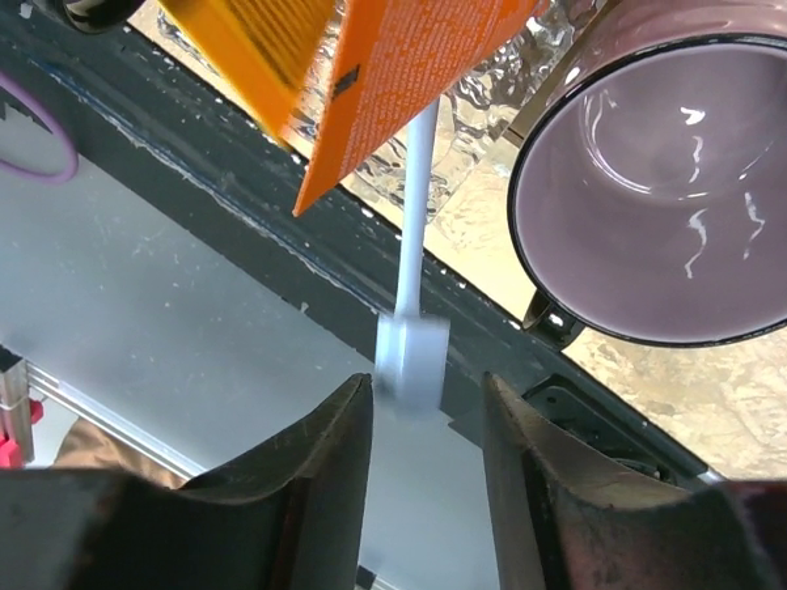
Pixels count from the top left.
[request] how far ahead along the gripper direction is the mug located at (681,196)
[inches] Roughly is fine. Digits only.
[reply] 3
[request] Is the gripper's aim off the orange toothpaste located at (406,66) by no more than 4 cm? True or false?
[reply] False.
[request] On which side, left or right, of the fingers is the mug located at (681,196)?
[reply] right
